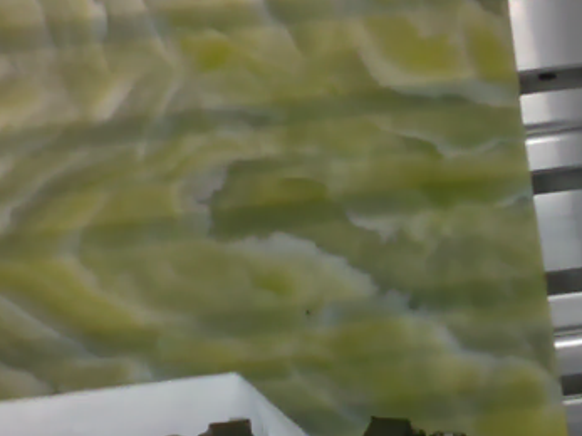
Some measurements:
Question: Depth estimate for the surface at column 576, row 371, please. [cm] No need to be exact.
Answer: About 28 centimeters

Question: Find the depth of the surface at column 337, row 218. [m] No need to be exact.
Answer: About 0.29 meters

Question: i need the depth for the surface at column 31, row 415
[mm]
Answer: About 278 millimeters

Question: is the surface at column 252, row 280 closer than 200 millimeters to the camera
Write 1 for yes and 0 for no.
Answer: 0

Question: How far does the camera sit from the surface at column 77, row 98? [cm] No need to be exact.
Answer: About 29 centimeters

